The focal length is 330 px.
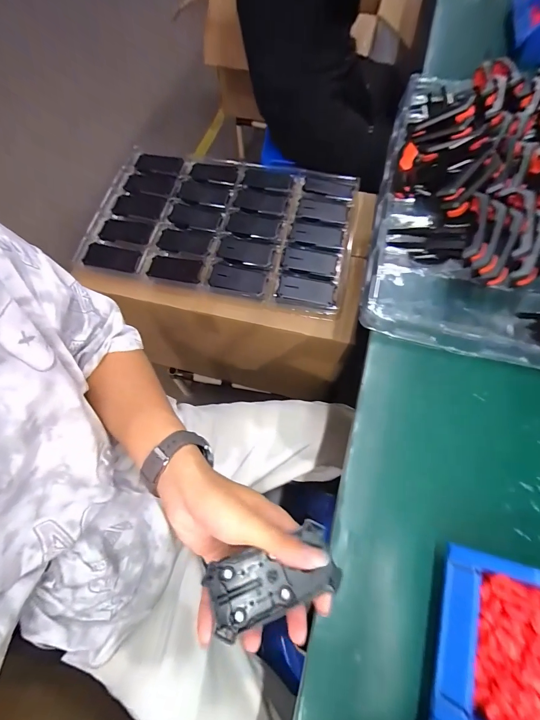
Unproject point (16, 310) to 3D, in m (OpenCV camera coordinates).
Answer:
(-0.193, -0.037, 0.249)

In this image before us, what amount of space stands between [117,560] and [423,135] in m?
0.74

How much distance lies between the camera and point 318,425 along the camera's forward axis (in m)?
0.57

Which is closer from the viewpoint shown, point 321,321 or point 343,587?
point 343,587

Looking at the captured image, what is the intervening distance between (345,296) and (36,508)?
20.88 inches

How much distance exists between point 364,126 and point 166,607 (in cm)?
109.8

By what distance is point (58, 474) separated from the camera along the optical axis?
1.050ft

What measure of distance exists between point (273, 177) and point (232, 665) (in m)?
0.86

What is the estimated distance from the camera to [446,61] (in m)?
0.83

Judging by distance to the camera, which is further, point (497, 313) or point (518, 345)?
point (497, 313)

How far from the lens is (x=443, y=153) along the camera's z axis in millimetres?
476

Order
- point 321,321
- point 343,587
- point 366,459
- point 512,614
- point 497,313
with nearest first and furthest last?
1. point 512,614
2. point 343,587
3. point 366,459
4. point 497,313
5. point 321,321

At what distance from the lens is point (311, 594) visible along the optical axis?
0.26m

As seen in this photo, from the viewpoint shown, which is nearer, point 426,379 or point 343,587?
point 343,587

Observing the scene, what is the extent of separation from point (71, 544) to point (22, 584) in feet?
0.16

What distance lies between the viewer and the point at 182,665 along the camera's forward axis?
40.8cm

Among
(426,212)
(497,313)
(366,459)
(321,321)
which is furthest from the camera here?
(321,321)

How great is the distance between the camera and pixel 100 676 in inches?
16.98

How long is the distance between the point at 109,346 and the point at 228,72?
1.66 meters

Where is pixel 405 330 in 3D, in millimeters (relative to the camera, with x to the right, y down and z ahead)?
(164, -36, 397)

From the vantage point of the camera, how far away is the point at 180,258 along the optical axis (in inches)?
25.39

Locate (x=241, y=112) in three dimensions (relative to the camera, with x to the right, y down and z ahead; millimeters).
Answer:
(-135, -1191, 1583)

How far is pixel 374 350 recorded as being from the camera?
405 mm
